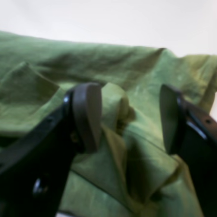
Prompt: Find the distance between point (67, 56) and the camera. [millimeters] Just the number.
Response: 171

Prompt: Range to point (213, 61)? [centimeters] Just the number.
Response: 14.8

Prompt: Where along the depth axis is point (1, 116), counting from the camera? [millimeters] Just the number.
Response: 158

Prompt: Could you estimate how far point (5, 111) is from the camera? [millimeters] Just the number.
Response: 160

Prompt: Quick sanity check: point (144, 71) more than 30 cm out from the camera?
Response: no

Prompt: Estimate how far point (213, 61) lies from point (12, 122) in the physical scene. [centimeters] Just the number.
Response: 19.2

